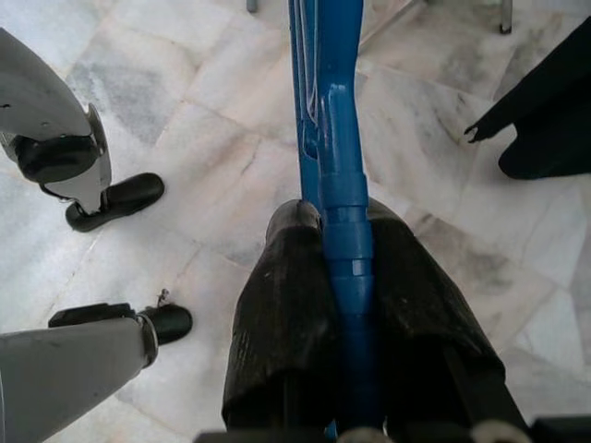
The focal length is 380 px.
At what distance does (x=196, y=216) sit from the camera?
73.2cm

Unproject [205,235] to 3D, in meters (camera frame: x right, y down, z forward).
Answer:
(-0.177, 0.035, 0.725)

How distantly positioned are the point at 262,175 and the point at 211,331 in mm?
322

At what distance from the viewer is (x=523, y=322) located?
781 millimetres

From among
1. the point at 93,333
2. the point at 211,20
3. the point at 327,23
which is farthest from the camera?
the point at 211,20

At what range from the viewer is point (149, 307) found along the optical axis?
676 millimetres

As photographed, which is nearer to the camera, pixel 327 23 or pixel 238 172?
pixel 327 23

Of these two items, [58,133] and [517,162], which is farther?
[517,162]

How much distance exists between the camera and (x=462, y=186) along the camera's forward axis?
83.1cm

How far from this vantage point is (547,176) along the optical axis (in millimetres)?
841

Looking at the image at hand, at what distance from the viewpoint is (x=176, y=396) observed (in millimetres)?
662

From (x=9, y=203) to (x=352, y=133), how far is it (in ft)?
2.83

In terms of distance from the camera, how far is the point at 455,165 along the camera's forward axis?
84.0cm

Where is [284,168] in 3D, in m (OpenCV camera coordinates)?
(-0.023, -0.103, 0.778)

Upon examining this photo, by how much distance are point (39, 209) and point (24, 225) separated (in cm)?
4.1

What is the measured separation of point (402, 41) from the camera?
0.90 meters

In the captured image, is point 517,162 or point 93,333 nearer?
point 93,333

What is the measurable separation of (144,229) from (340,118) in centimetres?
71.7

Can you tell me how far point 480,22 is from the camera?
36.63 inches

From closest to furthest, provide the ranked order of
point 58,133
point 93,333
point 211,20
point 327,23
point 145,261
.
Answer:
point 327,23, point 93,333, point 58,133, point 145,261, point 211,20

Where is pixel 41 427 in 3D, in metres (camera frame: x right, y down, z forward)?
(-0.157, 0.130, 0.228)

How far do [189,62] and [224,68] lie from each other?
0.08 meters

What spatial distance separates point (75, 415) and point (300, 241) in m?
0.28
